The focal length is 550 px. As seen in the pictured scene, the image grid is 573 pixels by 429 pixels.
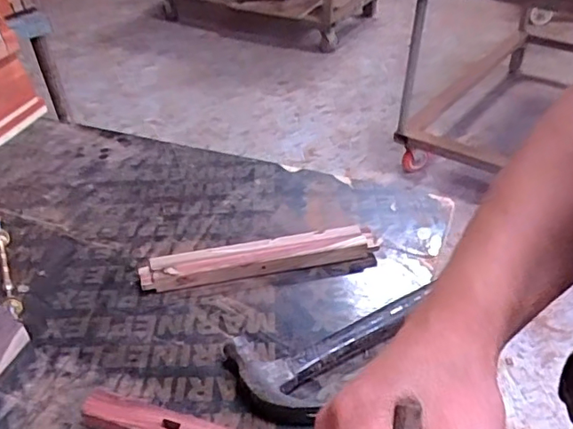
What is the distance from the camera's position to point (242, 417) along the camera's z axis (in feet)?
1.829

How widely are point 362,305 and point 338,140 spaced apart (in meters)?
1.753

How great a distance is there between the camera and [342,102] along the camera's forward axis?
253.3 centimetres

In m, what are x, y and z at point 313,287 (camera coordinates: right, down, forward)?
(0.034, 0.094, 0.704)

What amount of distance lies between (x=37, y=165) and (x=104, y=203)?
16.7 centimetres

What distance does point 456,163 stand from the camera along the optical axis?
2020 mm

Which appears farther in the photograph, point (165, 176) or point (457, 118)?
point (457, 118)

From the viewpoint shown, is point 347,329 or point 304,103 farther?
point 304,103

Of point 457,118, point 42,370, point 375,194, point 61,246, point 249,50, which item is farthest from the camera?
point 249,50

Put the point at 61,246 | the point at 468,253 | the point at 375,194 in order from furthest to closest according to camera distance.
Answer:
the point at 375,194
the point at 61,246
the point at 468,253

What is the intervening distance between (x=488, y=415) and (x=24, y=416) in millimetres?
504

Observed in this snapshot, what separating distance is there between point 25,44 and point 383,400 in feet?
4.957

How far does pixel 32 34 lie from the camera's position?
4.655 ft

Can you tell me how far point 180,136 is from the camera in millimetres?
2309

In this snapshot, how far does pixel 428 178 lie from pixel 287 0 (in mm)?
1283

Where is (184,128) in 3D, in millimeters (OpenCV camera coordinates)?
(-436, -364, 2362)

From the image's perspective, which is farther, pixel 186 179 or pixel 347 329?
pixel 186 179

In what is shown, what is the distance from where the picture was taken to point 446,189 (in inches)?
79.39

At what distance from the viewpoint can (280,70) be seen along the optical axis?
2.695m

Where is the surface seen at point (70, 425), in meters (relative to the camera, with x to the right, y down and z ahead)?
(-0.225, 0.220, 0.551)

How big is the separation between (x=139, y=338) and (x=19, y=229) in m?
0.290

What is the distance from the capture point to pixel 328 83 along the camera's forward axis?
8.715ft

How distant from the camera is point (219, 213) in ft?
2.687
